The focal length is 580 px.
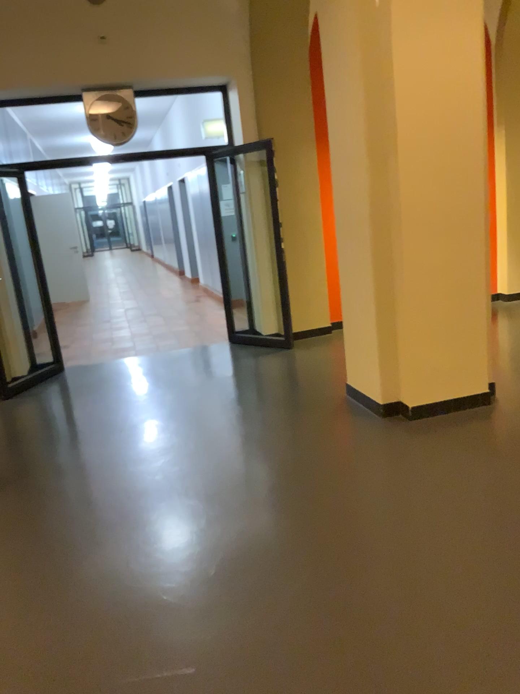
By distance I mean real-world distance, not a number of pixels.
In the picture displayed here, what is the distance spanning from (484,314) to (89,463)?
8.61 feet

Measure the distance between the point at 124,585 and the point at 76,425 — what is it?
6.85 ft

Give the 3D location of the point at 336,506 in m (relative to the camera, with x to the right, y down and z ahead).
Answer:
(0.36, 0.79, 2.72)

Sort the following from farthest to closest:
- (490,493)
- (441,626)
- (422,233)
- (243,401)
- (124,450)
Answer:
(243,401)
(124,450)
(422,233)
(490,493)
(441,626)

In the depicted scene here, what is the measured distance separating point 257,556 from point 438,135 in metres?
2.48

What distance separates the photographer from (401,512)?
2613 mm

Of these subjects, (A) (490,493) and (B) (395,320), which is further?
(B) (395,320)

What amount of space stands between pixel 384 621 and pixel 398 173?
7.72 feet

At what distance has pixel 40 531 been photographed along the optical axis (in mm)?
2832

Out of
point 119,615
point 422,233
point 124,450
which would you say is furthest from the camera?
point 124,450

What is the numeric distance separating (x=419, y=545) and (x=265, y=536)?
65 cm

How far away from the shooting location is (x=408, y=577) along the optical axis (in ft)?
7.12

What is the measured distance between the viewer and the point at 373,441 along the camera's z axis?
11.1 ft

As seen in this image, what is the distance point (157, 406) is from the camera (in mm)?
4430

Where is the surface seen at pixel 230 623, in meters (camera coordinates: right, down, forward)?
(-0.10, 1.00, 2.04)

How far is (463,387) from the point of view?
368 cm

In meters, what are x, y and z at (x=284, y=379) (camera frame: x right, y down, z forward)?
(0.21, 0.33, 4.77)

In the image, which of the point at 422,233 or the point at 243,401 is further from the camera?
the point at 243,401

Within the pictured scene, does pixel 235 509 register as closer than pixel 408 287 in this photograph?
Yes

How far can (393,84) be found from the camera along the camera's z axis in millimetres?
3193

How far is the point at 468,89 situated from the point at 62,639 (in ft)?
11.1

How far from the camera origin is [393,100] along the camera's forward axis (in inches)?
127

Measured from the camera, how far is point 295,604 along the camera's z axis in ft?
6.87
